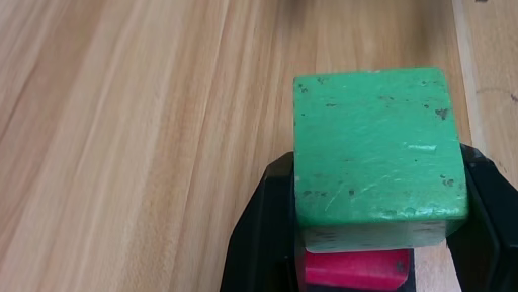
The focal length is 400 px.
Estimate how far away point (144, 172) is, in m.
0.196
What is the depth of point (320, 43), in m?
0.232
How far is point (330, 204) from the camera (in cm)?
9.8
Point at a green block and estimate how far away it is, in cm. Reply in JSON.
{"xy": [381, 179], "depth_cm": 10.0}
